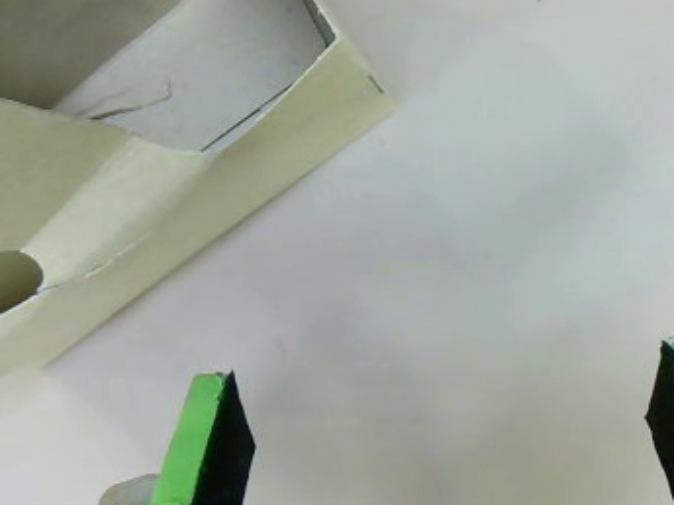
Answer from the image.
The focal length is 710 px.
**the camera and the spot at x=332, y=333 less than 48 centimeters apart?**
Yes.

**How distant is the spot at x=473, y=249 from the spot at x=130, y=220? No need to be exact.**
Roughly 12 centimeters in a straight line.

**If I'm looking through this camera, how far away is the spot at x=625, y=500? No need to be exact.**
It's about 22 centimeters away.

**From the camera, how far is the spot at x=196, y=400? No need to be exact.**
13 centimeters.

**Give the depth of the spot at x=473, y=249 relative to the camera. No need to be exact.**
23 centimeters, roughly.

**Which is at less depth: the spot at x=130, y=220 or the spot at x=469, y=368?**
The spot at x=130, y=220 is closer.

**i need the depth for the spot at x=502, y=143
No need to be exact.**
23 centimeters, roughly.

